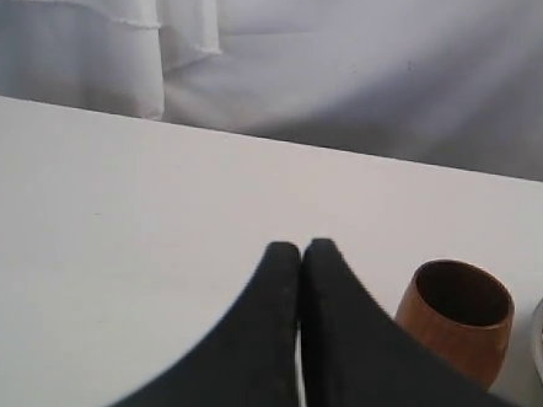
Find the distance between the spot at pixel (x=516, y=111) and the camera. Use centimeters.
88 cm.
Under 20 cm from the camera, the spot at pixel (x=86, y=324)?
No.
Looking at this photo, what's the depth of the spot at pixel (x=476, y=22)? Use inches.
32 in.
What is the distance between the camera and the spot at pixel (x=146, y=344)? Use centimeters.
45 cm.
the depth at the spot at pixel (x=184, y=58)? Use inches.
36 in.
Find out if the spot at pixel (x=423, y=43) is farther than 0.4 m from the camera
Yes.
